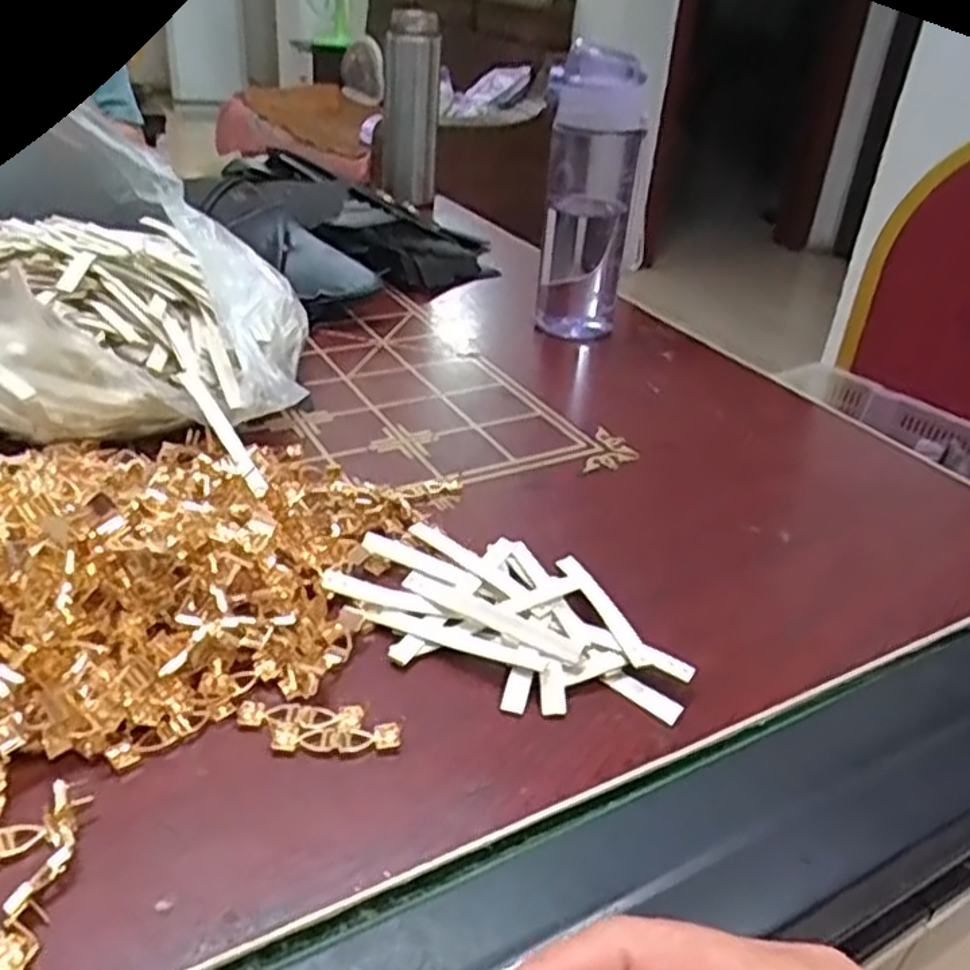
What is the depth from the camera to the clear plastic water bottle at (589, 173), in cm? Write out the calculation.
Edges: (599, 46), (581, 342)
Real size parallel to the image plane: about 24.4 cm
Apparent size = sqrt((599 - 581)^2 + (342 - 46)^2) = 297 px
Focal length: about 870 px
Depth = focal length * real size / apparent size = 870 * 24.4 / 297 = 71.5 cm
